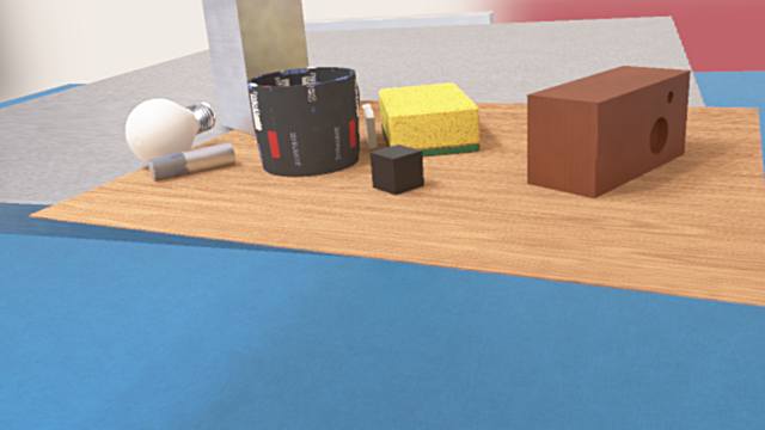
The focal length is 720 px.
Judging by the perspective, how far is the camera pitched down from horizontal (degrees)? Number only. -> 20
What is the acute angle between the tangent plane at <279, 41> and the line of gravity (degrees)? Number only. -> 0
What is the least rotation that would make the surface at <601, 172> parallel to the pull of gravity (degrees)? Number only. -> 0
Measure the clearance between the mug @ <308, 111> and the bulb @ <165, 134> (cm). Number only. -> 6.0
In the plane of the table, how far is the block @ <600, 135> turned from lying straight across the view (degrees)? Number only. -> 42
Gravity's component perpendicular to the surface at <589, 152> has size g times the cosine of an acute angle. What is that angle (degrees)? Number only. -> 90
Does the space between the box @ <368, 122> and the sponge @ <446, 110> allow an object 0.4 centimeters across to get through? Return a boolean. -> True
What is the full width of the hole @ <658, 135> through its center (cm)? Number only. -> 2.6
